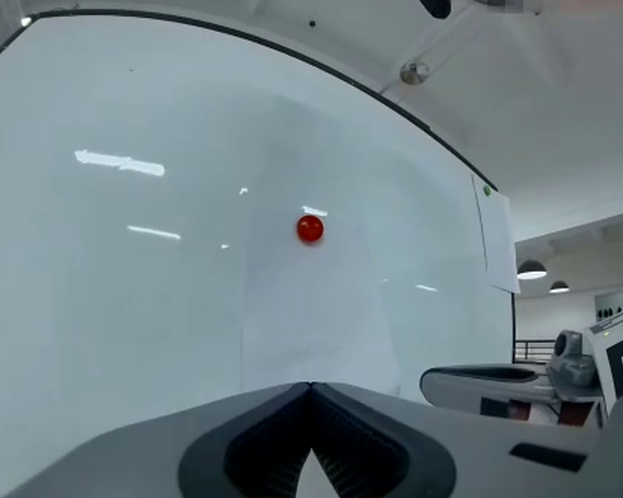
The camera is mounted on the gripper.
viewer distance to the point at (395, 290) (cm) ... 29
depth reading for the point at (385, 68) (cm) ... 189
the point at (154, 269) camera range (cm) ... 18
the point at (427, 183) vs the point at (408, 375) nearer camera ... point at (408, 375)
